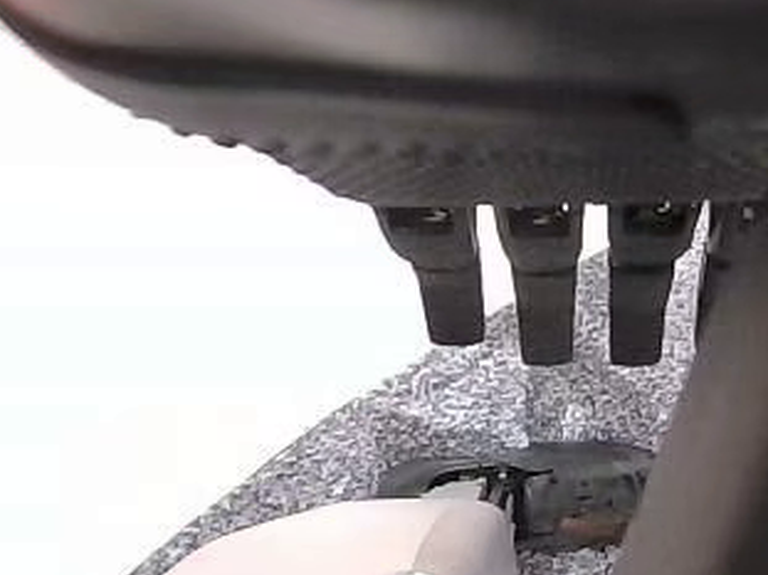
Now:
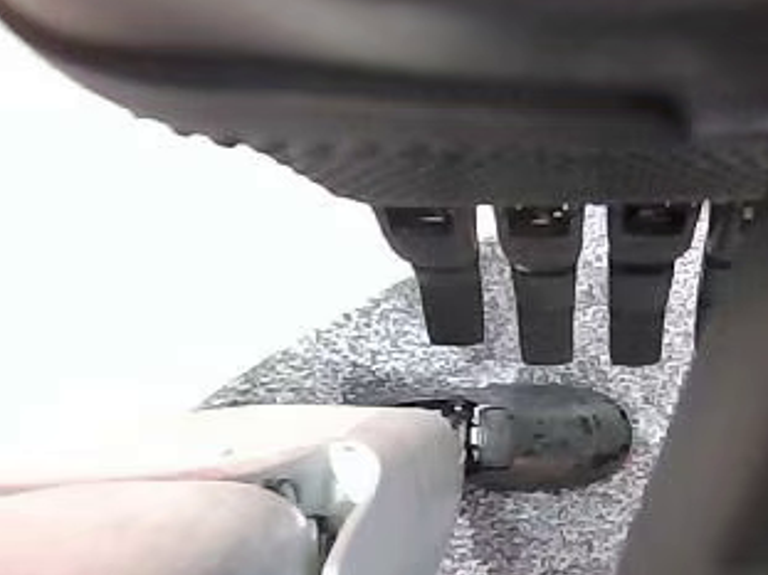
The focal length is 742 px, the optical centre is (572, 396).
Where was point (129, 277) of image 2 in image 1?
[173, 356]
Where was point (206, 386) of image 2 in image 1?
[252, 459]
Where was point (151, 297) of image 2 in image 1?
[196, 374]
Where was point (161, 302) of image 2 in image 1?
[206, 378]
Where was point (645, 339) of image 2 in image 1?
on the gripper
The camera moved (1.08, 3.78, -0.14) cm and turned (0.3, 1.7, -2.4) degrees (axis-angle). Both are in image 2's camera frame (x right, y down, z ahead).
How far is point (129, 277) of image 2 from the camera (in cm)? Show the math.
Match in image 1: (173, 356)
Lens distortion: small
Corrected for the turn = (173, 356) rotated by (-0.3, -1.7, 2.4) degrees = (146, 342)
Disparity in y = 342 - 277 = 65 px
Pixels from centre = 342 - 396 = -54 px
Depth = (focal length × move down - pixels from centre × move ahead) / disparity = (742 × 3.78 - (-54) × (-0.14)) / 65 = (2804.76 - 7.56) / 65 = 2797.2 / 65 = 43.0 cm
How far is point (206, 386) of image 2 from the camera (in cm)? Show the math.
Match in image 1: (252, 459)
Lens distortion: small
Corrected for the turn = (252, 459) rotated by (-0.3, -1.7, 2.4) degrees = (223, 450)
Disparity in y = 450 - 386 = 64 px
Pixels from centre = 450 - 396 = 54 px
Depth = (focal length × move down - pixels from centre × move ahead) / disparity = (742 × 3.78 - 54 × (-0.14)) / 64 = (2804.76 - (-7.56)) / 64 = 2812.32 / 64 = 43.9 cm
